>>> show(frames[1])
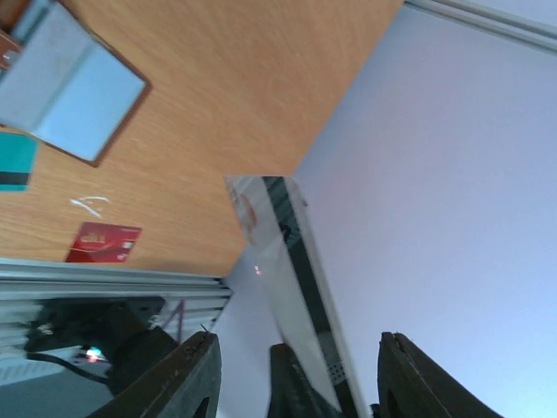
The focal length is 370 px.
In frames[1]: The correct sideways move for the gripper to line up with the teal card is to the left.
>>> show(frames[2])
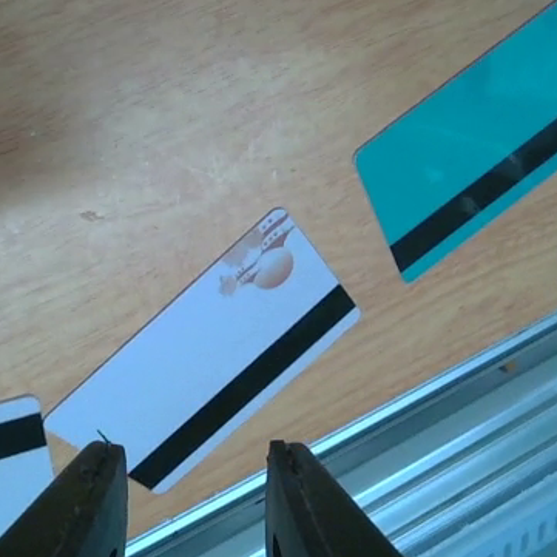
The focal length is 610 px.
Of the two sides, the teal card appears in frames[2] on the right.
